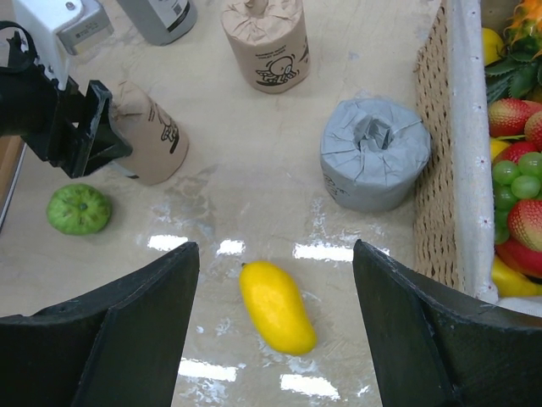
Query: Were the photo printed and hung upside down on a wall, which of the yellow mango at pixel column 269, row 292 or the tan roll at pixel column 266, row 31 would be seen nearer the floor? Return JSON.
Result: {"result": "the tan roll"}
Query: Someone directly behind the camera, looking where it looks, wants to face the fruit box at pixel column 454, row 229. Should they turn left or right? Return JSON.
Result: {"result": "right"}
